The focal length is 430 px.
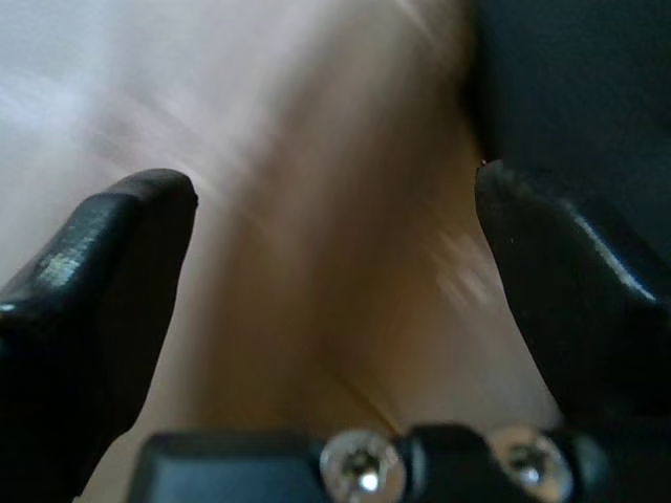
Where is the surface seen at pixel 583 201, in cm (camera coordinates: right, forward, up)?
(4.0, 6.8, 0.7)

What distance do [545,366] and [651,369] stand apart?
19 mm

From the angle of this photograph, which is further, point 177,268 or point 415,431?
point 177,268

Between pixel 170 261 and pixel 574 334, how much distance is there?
7.3cm

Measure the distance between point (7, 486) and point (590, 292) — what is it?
0.083 metres

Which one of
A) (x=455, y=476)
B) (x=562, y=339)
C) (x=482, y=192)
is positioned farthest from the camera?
(x=482, y=192)

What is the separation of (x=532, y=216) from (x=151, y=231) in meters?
0.066

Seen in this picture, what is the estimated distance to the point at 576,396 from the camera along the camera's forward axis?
0.067 metres

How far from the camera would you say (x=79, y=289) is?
0.184ft

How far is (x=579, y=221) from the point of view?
0.064 metres

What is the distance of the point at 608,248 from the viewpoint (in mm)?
60

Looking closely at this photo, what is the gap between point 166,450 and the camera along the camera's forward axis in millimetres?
45

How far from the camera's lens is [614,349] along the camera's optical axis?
0.195 ft

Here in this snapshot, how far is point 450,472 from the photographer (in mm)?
47

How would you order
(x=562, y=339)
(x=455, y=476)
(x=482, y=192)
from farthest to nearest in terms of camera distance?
1. (x=482, y=192)
2. (x=562, y=339)
3. (x=455, y=476)

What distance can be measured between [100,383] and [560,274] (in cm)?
7.3

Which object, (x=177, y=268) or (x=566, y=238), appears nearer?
(x=566, y=238)

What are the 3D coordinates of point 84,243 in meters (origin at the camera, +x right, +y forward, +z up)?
(-0.036, 0.060, 0.000)

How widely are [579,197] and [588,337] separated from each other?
2.3 centimetres

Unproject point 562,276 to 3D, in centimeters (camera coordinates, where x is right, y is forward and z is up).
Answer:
(3.7, 6.8, -0.5)

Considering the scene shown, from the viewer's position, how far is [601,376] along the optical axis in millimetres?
62

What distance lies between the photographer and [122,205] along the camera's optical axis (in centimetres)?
6.7

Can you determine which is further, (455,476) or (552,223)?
(552,223)
